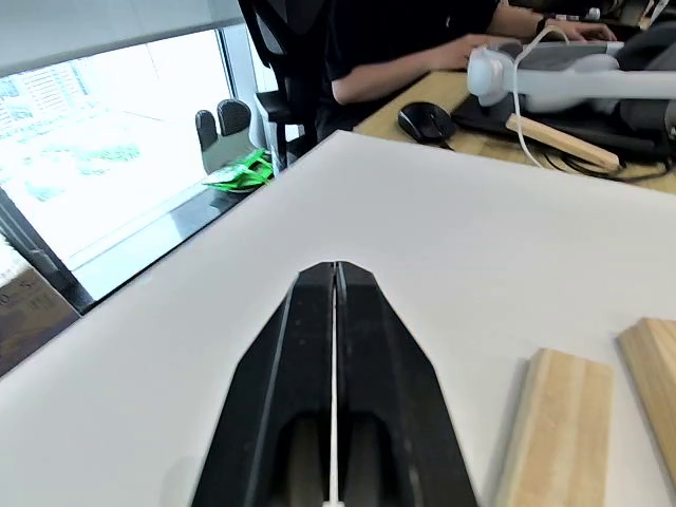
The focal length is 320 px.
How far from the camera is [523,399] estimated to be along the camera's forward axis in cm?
18.1

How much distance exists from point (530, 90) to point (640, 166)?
6.21 inches

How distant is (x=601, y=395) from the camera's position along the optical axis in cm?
17.1

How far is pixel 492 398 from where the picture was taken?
0.619ft

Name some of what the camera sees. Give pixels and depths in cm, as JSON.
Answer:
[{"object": "wooden strip", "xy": [560, 143], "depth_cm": 38.6}, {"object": "mouse", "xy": [428, 121], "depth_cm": 44.9}]

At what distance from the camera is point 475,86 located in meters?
0.433

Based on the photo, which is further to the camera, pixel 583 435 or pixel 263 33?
pixel 263 33

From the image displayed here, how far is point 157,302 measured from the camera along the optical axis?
256 millimetres

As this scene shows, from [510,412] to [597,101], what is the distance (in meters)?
0.407

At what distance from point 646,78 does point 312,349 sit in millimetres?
485

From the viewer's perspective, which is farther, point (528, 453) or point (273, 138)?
point (273, 138)

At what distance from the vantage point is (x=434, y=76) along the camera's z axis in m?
0.705

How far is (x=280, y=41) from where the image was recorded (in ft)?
3.454

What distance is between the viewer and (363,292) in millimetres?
76

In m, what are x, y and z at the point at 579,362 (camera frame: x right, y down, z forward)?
(0.141, 0.059, 0.186)

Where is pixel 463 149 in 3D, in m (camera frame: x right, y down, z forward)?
(0.173, -0.152, 0.436)

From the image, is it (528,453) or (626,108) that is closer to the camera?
(528,453)

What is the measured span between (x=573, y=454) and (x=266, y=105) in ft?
3.376
